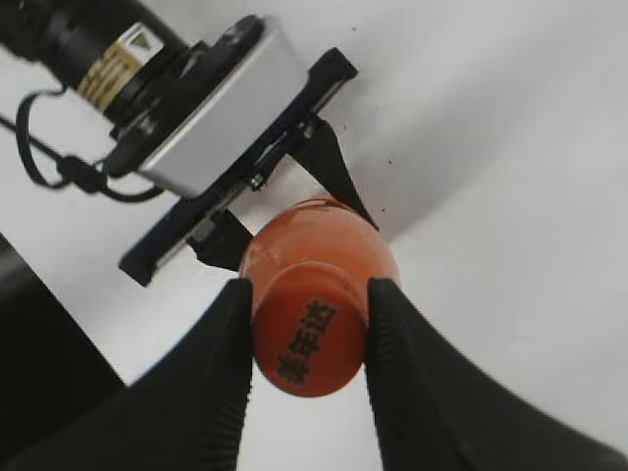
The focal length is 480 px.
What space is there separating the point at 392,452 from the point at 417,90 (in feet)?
1.000

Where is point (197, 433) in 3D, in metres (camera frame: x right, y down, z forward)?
(-0.016, 0.029, 0.064)

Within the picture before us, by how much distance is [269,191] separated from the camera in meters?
0.364

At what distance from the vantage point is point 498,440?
0.199ft

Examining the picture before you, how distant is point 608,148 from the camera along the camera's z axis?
35.4 cm

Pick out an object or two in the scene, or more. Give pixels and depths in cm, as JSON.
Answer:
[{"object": "orange cap", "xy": [309, 335], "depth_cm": 11.4}]

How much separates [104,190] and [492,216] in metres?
0.265

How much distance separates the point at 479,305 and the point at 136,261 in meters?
0.247

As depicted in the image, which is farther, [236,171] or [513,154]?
[513,154]

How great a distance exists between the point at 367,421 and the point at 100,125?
0.301 metres

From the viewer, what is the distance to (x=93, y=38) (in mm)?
212

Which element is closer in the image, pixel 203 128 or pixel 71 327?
pixel 203 128

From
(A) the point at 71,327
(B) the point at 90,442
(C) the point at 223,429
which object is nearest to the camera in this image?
(B) the point at 90,442

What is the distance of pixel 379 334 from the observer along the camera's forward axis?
0.329 feet

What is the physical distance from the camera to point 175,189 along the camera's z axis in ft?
0.580

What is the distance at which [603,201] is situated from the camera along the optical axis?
1.169ft

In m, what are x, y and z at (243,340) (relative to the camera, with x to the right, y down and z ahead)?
(-0.015, 0.026, 0.103)

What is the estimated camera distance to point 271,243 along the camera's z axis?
0.546 feet
